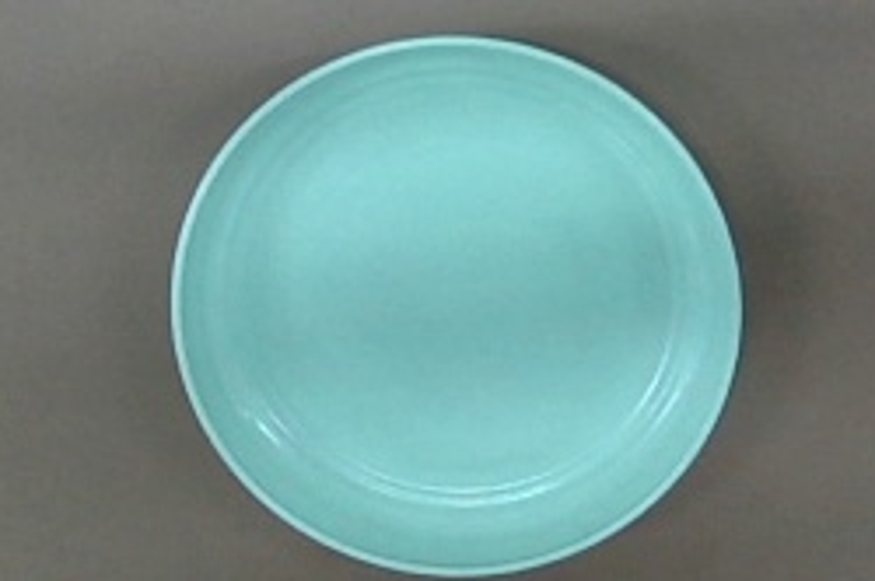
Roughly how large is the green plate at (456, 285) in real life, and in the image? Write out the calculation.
Physical size: about 19.6 cm
Edge pixels: (173, 308), (740, 308)
Apparent size = 740 - 173 = 567 px
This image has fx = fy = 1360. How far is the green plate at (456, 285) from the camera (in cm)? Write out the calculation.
Distance from the camera = focal length * physical size / apparent size = 1360 * 19.6 / 567 = 47.0 cm
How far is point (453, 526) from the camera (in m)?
0.497
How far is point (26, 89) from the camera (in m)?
0.479
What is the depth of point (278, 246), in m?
0.485
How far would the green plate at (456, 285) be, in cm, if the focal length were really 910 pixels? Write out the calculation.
Distance from the camera = focal length * physical size / apparent size = 910 * 19.6 / 567 = 31.5 cm
